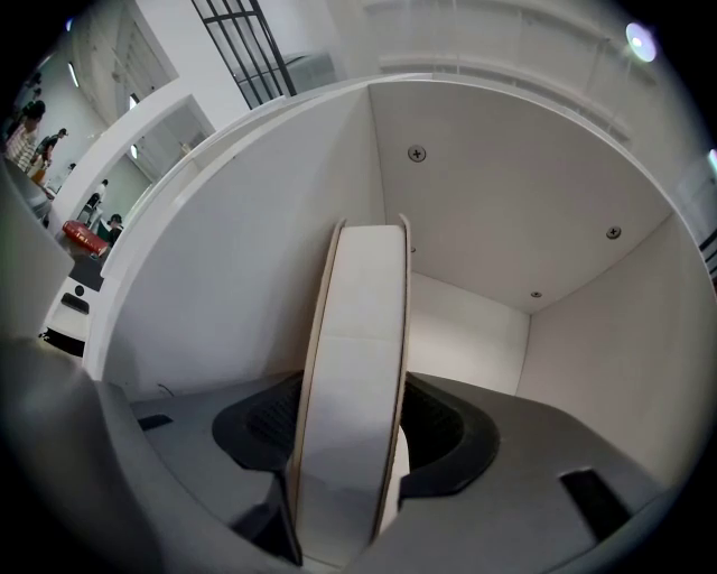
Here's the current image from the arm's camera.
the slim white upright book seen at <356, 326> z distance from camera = 3 in.
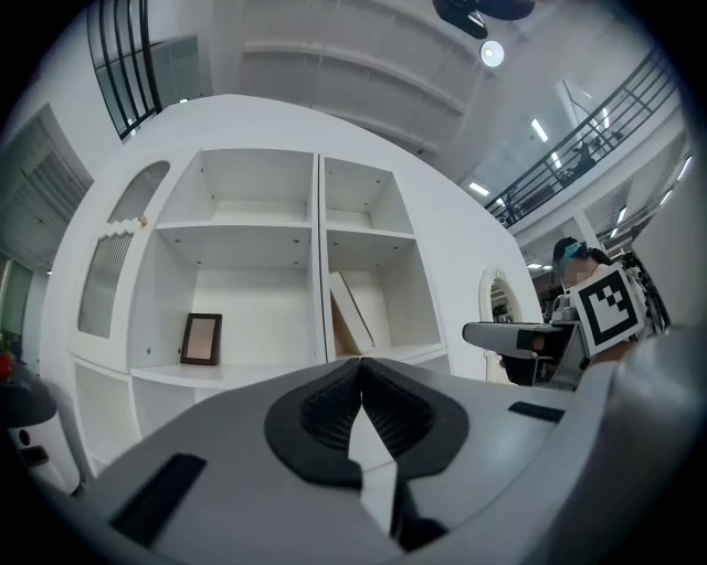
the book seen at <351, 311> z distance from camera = 16 in.
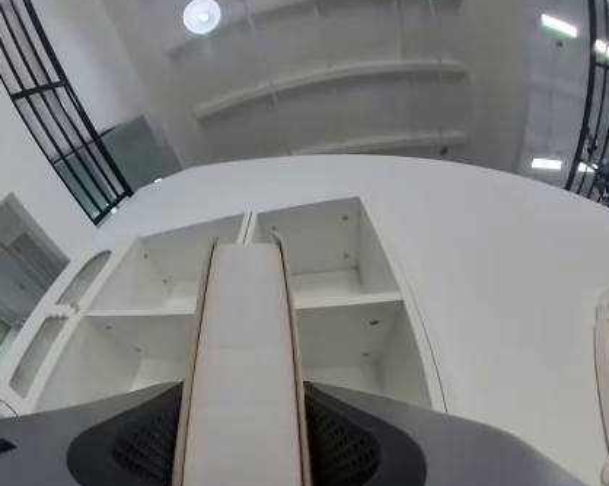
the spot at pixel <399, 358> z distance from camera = 12 in.
